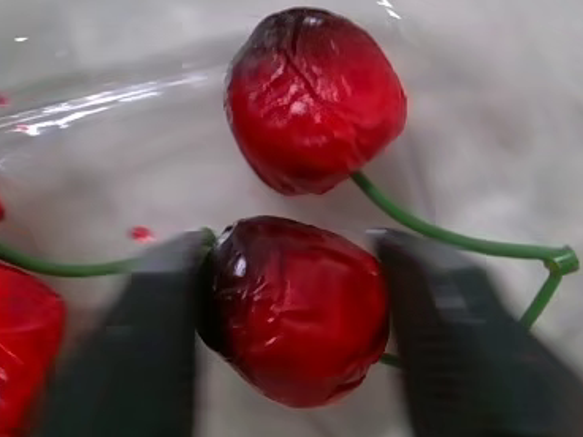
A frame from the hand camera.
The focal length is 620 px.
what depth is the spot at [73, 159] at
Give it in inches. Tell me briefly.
The spot at [73, 159] has a depth from the camera of 4.6 in.
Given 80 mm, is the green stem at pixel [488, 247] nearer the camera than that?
no
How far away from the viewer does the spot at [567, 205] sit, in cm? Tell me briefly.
From the lens, the spot at [567, 205] is about 11.8 cm away.
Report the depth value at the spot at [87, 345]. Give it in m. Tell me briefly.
The camera is separated from the spot at [87, 345] by 0.071 m.
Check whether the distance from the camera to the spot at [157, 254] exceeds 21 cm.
no
